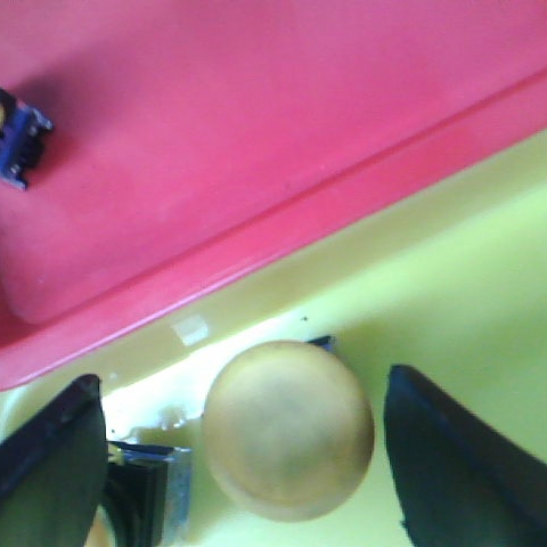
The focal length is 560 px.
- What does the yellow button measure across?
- 3.8 centimetres.
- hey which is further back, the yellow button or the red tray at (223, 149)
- The red tray.
